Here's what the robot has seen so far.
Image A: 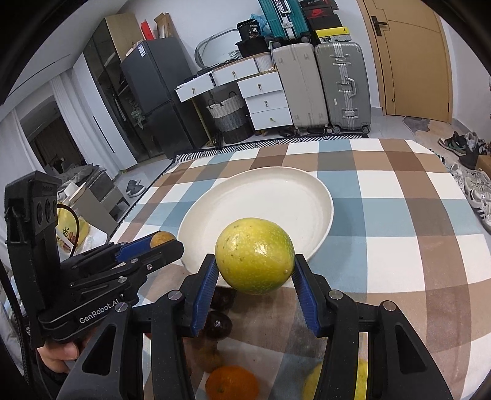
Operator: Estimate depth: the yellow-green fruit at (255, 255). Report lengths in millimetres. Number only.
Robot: 104
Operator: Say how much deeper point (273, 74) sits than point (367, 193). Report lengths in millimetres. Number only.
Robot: 964
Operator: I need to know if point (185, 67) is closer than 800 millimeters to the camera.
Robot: No
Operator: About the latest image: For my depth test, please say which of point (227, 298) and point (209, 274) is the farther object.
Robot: point (227, 298)
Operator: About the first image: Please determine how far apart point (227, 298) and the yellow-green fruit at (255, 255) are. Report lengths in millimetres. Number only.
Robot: 117
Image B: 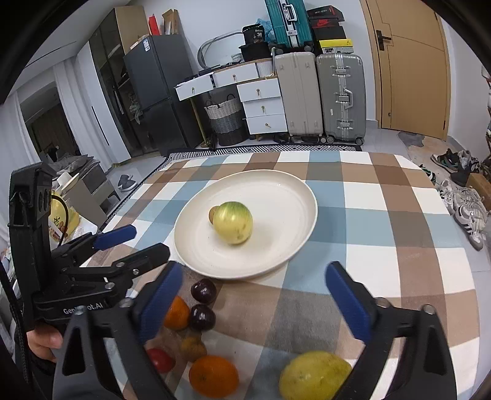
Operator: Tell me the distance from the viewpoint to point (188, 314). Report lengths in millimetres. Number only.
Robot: 175
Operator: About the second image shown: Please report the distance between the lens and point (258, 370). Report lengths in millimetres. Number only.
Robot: 135
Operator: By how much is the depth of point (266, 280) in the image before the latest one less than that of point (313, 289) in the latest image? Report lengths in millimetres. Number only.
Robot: 84
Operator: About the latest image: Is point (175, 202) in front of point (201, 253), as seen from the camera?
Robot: No
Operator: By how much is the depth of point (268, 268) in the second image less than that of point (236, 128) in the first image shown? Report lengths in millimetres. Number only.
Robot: 1593
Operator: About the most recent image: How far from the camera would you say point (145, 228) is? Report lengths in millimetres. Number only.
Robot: 343
